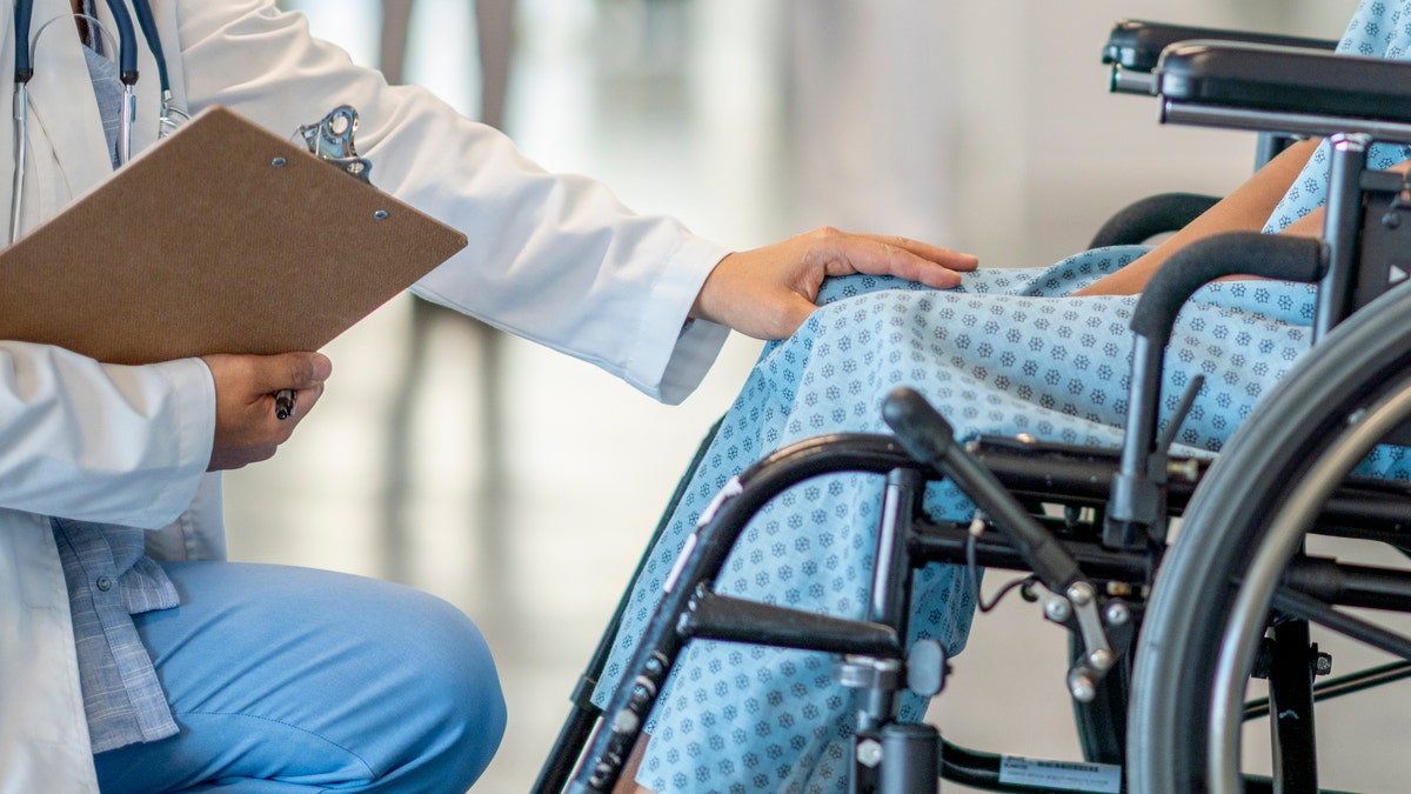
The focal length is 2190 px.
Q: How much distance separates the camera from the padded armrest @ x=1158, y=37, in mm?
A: 1641 millimetres.
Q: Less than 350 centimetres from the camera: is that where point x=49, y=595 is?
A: Yes
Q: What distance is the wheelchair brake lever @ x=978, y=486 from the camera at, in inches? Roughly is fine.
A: The wheelchair brake lever @ x=978, y=486 sits about 46 inches away.
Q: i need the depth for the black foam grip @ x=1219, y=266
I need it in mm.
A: 1173 millimetres or so.
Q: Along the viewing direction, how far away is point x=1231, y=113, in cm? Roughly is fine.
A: Depth: 119 centimetres.
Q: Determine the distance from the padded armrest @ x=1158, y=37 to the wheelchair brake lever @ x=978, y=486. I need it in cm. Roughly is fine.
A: My estimate is 60 centimetres.
